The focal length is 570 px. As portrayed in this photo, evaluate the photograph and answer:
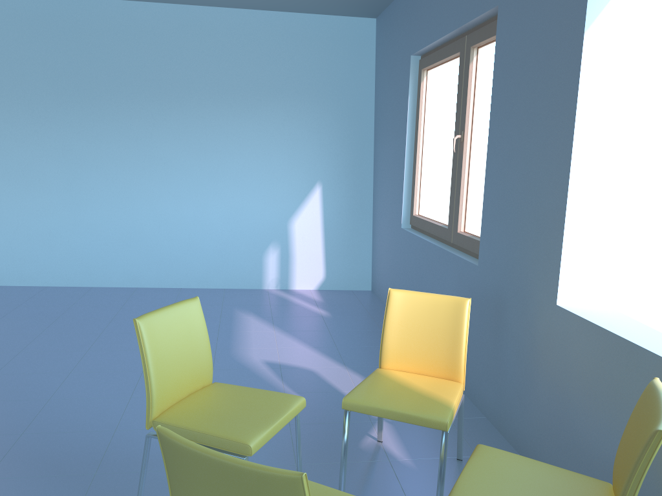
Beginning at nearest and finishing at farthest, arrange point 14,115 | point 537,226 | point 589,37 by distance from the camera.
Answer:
point 589,37
point 537,226
point 14,115

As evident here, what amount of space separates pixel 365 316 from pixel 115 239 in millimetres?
2339

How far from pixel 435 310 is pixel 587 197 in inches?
28.3

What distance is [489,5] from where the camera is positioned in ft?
9.26

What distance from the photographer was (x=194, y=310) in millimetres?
2127

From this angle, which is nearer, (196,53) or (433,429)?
(433,429)

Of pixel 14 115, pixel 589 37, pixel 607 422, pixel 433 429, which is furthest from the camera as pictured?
pixel 14 115

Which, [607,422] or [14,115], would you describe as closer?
[607,422]

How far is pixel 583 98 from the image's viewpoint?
2069 millimetres

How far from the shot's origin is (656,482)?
65.1 inches

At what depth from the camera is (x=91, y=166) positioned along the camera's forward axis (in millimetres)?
4967

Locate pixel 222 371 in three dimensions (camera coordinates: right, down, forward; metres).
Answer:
(-0.62, 0.71, 3.29)

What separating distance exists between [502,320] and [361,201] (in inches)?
112

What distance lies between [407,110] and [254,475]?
3.58 m

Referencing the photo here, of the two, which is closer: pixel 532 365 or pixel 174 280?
pixel 532 365

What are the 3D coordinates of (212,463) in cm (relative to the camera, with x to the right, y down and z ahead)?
(-22, 40, 106)

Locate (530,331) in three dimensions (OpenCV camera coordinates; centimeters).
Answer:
(83, 35, 239)

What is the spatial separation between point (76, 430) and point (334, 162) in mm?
3377

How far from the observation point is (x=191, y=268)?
5.18 metres

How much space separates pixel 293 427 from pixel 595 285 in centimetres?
144

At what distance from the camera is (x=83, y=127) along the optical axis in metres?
4.95

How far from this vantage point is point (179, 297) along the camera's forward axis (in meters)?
4.88

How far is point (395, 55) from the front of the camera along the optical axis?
4.58 m
